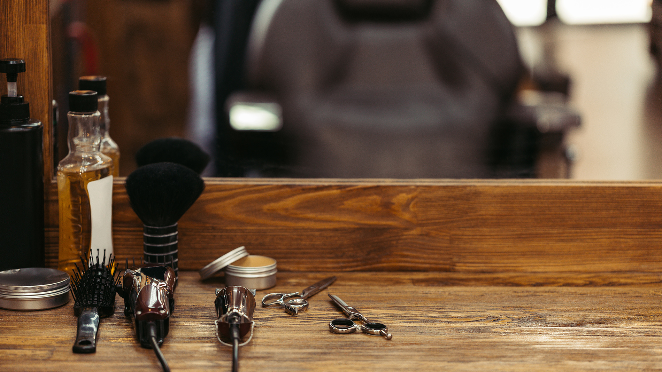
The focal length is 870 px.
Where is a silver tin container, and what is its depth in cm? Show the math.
Position in the image: (244, 269)
Edges: (200, 269), (275, 273)
Size in the image = √((275 − 200)² + (273 − 269)²) = 75 px
Real size ≈ 9.2 cm
Distance from the camera = focal length × real size / size in the image = 870 × 9.2 / 75 = 106.7 cm
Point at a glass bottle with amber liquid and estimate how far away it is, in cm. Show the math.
Position in the image: (84, 187)
Edges: (71, 273), (85, 90)
Size in the image = √((85 − 71)² + (273 − 90)²) = 184 px
Real size ≈ 22.3 cm
Distance from the camera = focal length × real size / size in the image = 870 × 22.3 / 184 = 105.4 cm
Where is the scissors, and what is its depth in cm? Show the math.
Position in the image: (297, 297)
Edges: (262, 305), (335, 281)
Size in the image = √((335 − 262)² + (305 − 281)²) = 77 px
Real size ≈ 9.1 cm
Distance from the camera = focal length × real size / size in the image = 870 × 9.1 / 77 = 102.8 cm
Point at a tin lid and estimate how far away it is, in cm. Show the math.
Position in the image: (222, 262)
Edges: (200, 275), (245, 248)
Size in the image = √((245 − 200)² + (275 − 248)²) = 52 px
Real size ≈ 6.5 cm
Distance from the camera = focal length × real size / size in the image = 870 × 6.5 / 52 = 108.8 cm
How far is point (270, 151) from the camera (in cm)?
123.0
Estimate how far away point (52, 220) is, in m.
1.113
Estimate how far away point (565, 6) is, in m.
1.336
